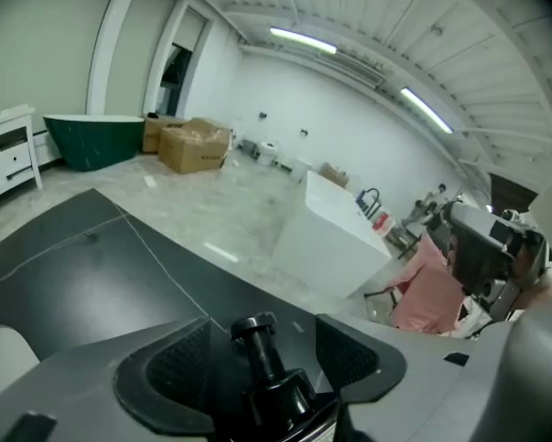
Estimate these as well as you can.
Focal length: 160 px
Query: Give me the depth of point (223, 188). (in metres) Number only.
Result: 1.99
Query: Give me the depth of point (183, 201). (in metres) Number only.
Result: 1.44
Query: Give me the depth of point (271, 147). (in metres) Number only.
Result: 3.54
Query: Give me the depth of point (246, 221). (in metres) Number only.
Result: 1.62
